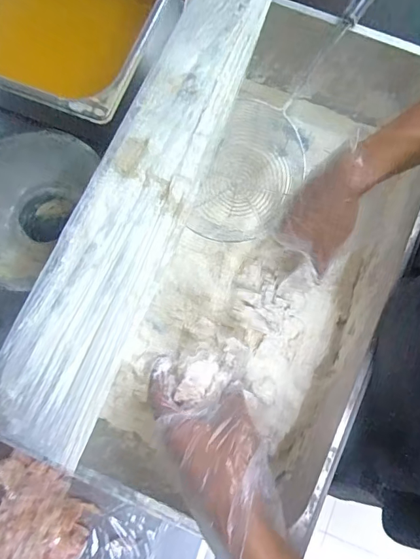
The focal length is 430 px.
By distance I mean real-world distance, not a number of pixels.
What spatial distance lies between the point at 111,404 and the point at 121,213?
240mm

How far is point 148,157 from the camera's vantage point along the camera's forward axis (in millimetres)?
436

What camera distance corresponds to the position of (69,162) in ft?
1.84

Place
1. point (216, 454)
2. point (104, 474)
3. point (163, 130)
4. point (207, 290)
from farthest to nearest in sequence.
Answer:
point (207, 290), point (163, 130), point (104, 474), point (216, 454)

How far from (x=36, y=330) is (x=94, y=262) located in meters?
0.08

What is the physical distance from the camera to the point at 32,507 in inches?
20.02

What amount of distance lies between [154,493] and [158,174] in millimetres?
296

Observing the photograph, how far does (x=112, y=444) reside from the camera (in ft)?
1.51

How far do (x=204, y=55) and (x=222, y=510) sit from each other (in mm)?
431

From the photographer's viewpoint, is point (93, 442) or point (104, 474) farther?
point (93, 442)

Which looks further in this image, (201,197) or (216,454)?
(201,197)

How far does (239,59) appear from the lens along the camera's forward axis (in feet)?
1.46

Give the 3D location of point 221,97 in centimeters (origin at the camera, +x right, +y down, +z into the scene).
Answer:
(1.3, -18.8, 44.1)

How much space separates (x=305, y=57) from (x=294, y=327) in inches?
12.92

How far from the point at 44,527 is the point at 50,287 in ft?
0.90

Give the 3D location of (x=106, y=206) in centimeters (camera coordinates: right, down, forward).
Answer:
(-10.0, -7.3, 43.4)

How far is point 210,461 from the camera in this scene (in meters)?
0.33

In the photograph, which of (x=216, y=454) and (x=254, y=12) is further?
(x=254, y=12)

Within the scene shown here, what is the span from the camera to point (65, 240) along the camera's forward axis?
0.43 meters

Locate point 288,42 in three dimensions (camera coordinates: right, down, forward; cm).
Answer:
(9.4, -28.4, 50.4)

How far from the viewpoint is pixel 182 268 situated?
556 mm

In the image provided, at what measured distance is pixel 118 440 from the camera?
0.47 m

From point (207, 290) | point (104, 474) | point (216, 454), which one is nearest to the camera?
point (216, 454)
